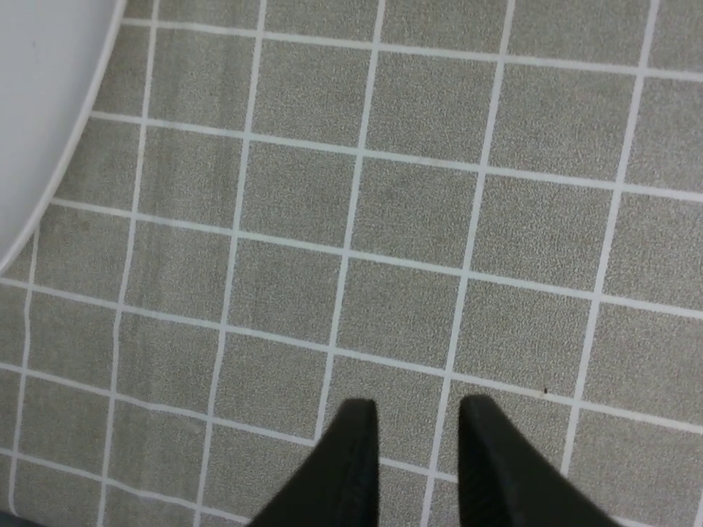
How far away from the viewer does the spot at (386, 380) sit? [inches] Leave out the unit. 10.4
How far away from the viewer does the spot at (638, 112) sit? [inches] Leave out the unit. 9.1
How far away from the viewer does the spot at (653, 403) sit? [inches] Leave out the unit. 9.3
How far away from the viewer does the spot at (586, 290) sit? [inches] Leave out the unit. 9.4
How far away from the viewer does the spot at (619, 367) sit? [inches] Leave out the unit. 9.4
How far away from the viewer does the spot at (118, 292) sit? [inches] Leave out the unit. 11.7
